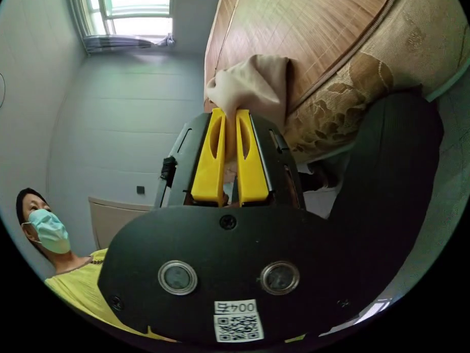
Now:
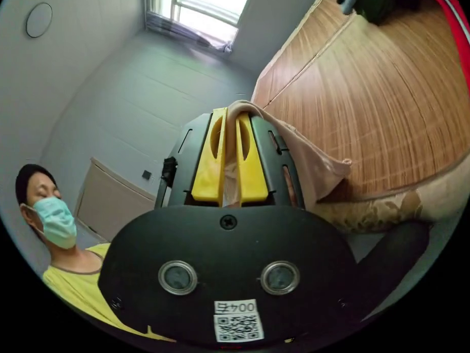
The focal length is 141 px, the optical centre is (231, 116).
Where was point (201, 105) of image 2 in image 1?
[162, 103]
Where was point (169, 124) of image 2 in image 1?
[138, 133]
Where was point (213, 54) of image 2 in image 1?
[158, 52]
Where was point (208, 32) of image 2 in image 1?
[145, 32]
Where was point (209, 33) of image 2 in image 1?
[147, 33]
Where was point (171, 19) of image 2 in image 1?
[107, 34]
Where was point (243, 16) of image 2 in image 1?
[172, 3]
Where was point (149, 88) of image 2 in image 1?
[109, 108]
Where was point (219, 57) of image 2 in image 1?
[165, 52]
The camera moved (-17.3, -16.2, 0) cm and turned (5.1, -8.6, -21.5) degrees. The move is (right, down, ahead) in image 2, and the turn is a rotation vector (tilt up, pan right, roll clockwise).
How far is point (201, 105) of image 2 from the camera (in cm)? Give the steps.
Same point in image 1: (162, 103)
Lens distortion: too large to triangulate
Depth by eye ~ 218.5 cm
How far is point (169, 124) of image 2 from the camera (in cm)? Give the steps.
Same point in image 1: (138, 133)
Lens distortion: too large to triangulate
Depth by eye ~ 189.7 cm
